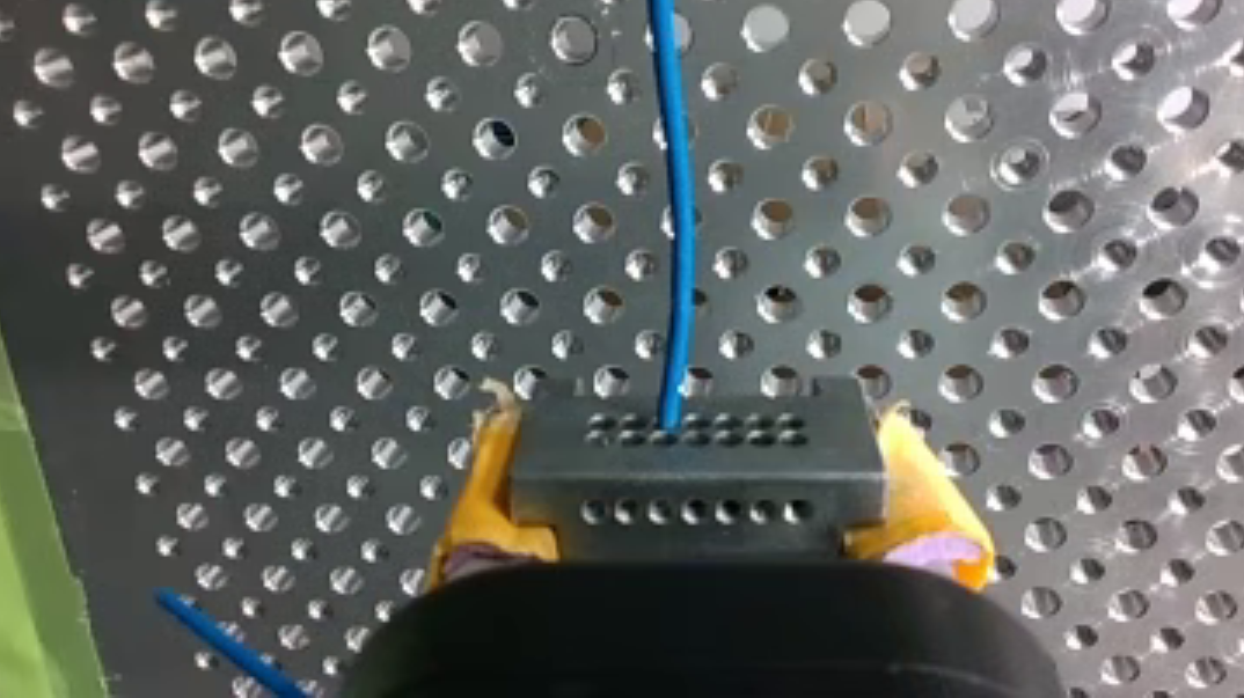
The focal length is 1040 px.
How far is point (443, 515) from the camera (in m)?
0.272
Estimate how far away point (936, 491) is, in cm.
12.0
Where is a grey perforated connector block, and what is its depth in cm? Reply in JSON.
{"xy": [752, 484], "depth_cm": 11.6}
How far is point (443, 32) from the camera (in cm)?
22.0
